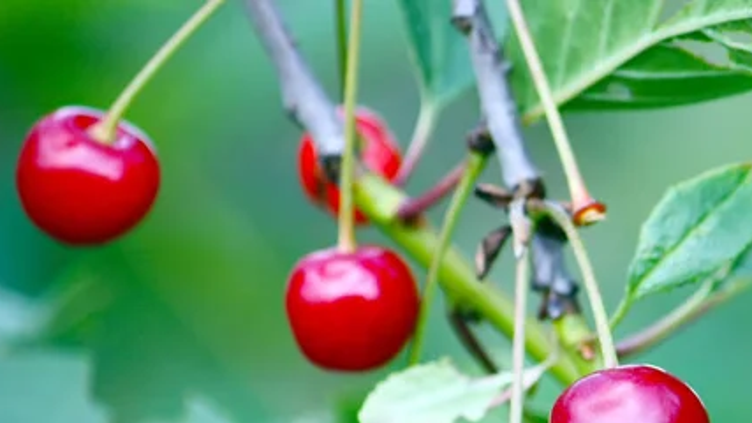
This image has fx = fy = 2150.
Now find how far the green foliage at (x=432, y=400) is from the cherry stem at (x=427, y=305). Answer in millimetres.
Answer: 20 mm
